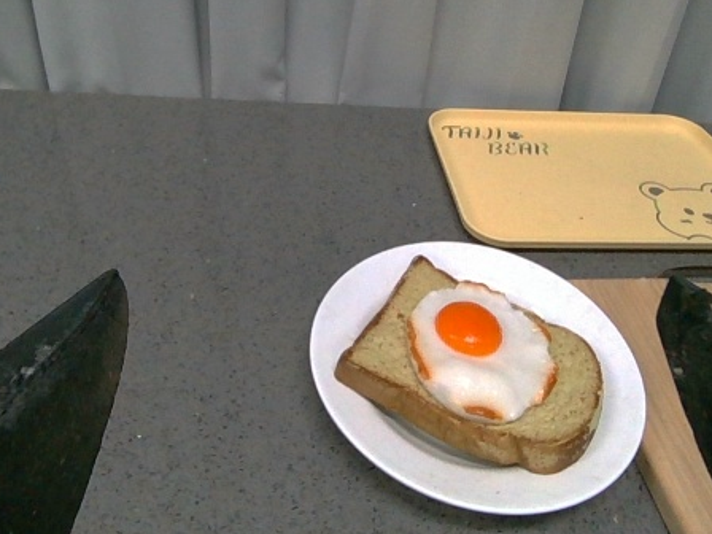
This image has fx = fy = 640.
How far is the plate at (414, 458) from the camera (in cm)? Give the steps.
Actual size ≈ 19.8 cm
Opposite edges: (322, 300), (633, 456)
Size in the image = √((633 − 322)² + (456 − 300)²) = 348 px
Distance from the camera = focal length × actual size ÷ size in the image = 640 × 19.8 ÷ 348 = 36.4 cm
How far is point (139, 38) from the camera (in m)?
0.69
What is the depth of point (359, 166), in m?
0.63
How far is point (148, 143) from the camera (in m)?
0.64
